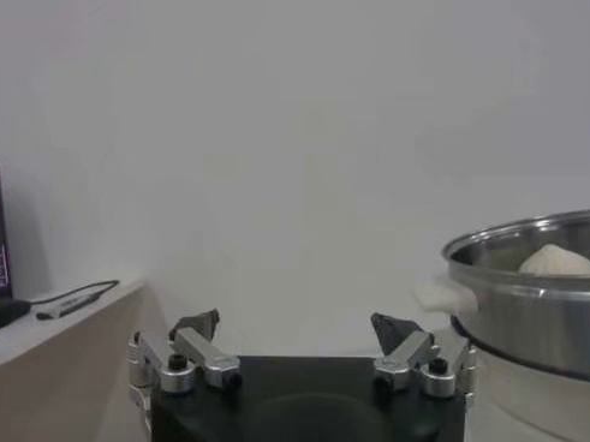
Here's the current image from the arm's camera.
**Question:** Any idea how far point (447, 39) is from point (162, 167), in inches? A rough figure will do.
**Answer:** Approx. 21 in

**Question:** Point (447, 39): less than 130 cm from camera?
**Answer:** Yes

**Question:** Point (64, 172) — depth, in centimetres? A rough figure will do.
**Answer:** Approx. 73 cm

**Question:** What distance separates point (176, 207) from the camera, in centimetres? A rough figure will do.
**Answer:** Approx. 72 cm

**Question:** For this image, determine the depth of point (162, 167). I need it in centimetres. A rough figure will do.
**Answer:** Approx. 71 cm

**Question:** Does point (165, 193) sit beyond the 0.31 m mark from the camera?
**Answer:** Yes

